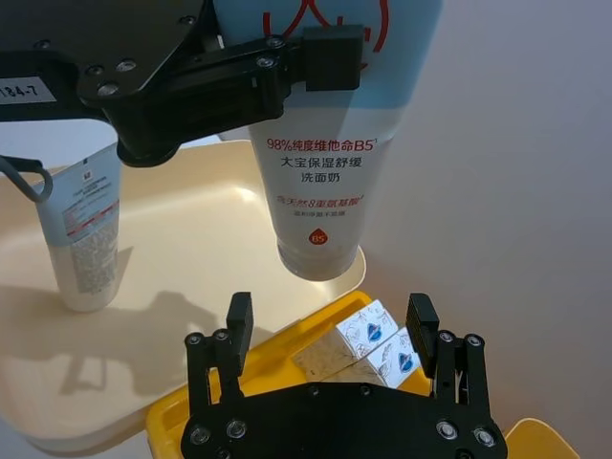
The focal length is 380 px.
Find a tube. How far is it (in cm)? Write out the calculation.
Position in the image: (79, 214)
Edge pixels: (42, 227), (117, 228)
Apparent size = sqrt((117 - 42)^2 + (228 - 227)^2) = 75 px
Real size ≈ 5.9 cm
Depth = focal length * real size / apparent size = 380 * 5.9 / 75 = 29.9 cm
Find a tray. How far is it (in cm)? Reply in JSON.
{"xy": [81, 375], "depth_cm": 33.0}
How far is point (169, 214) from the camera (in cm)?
46.9
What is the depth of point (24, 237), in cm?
38.4
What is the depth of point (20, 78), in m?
0.127
